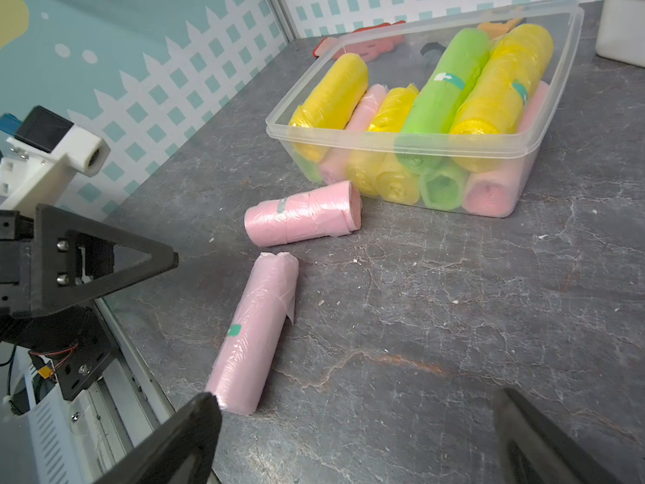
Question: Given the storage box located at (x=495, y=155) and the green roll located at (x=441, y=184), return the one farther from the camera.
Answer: the green roll

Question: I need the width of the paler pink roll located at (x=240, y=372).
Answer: approx. 0.044 m

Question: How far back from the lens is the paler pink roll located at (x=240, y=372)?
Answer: approx. 0.243 m

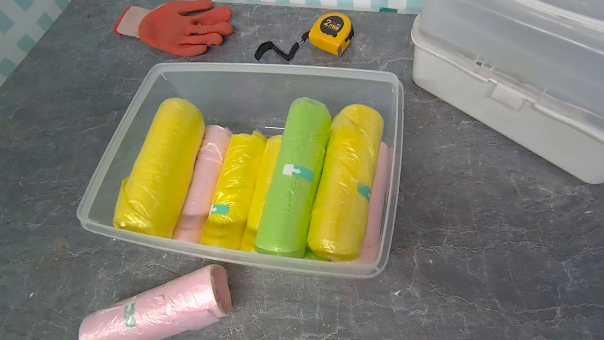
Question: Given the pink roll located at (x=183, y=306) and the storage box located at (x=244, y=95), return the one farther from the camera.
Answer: the storage box

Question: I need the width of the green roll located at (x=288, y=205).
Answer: approx. 0.041 m

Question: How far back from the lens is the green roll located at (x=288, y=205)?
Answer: approx. 0.257 m

